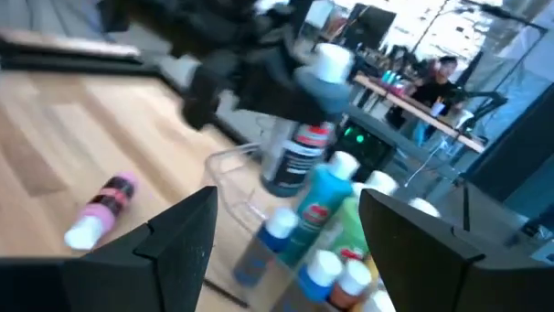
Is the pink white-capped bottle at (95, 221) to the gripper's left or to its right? Left, I think.
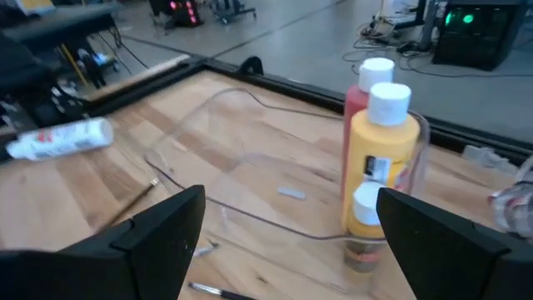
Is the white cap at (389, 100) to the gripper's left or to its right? Right, I think.
